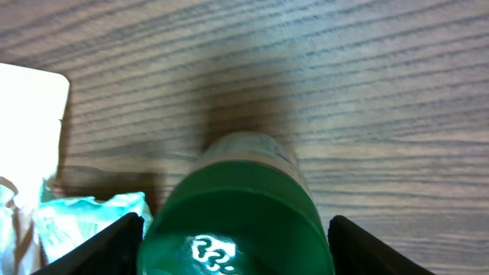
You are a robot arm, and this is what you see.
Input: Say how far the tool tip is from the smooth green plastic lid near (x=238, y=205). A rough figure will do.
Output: My estimate: 2 cm.
